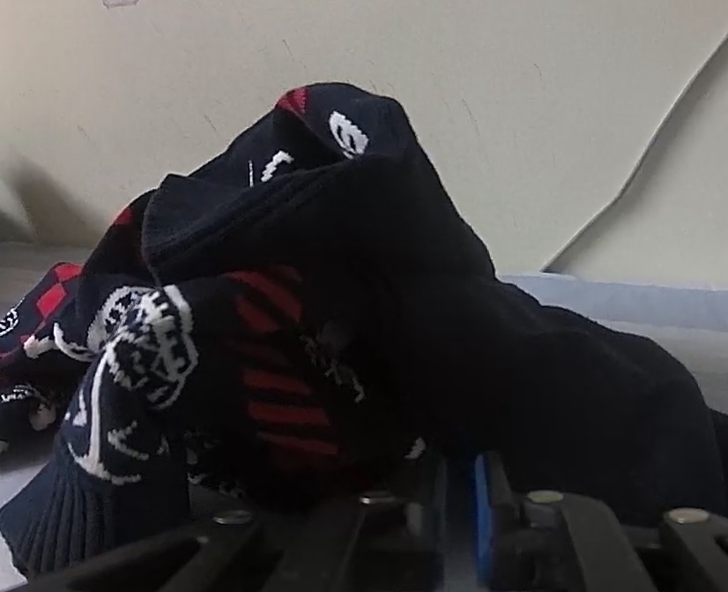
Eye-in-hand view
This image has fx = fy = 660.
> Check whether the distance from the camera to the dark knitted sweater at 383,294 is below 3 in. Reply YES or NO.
NO
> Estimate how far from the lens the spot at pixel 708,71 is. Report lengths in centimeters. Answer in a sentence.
From where the picture was taken, the spot at pixel 708,71 is about 33.7 cm away.
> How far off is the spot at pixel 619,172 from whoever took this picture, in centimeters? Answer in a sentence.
The range from the camera to the spot at pixel 619,172 is 37.9 cm.
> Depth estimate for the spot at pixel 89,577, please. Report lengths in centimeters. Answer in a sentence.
The camera sees the spot at pixel 89,577 at a depth of 7.3 cm.
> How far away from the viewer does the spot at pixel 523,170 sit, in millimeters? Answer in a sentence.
In camera coordinates, the spot at pixel 523,170 has a depth of 395 mm.
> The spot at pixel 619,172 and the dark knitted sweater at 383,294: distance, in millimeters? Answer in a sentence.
A straight line from the spot at pixel 619,172 to the dark knitted sweater at 383,294 would be 280 mm long.
